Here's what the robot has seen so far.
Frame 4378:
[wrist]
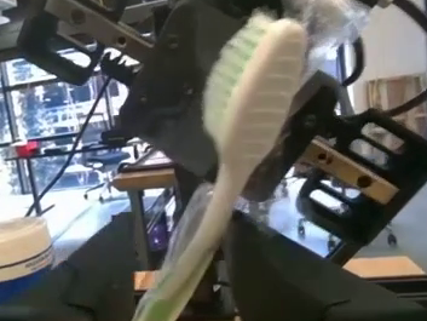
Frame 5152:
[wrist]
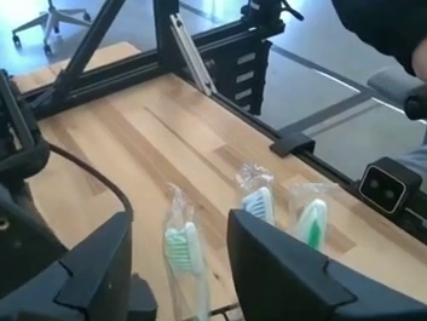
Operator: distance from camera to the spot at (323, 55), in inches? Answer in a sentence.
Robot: In camera coordinates, the spot at (323, 55) has a depth of 108.1 inches.
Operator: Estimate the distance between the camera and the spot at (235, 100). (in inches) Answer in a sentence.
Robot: The camera is separated from the spot at (235, 100) by 34.2 inches.
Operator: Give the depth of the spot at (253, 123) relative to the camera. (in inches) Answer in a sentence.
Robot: In camera coordinates, the spot at (253, 123) has a depth of 23.7 inches.
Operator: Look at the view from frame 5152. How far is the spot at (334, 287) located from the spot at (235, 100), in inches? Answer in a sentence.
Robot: distance from the spot at (334, 287) to the spot at (235, 100) is roughly 32.0 inches
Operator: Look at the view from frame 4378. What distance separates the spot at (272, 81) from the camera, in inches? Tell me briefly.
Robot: The depth at the spot at (272, 81) is 3.9 inches.
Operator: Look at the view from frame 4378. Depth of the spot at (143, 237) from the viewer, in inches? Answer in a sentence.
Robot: From where the picture was taken, the spot at (143, 237) is about 79.2 inches away.
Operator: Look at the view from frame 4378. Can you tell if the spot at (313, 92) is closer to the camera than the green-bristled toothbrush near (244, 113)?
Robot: no
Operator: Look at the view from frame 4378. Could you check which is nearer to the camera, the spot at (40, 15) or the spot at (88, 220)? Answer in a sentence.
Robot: Looking at the spot at (40, 15) and the spot at (88, 220), the camera sits closer to the spot at (40, 15).
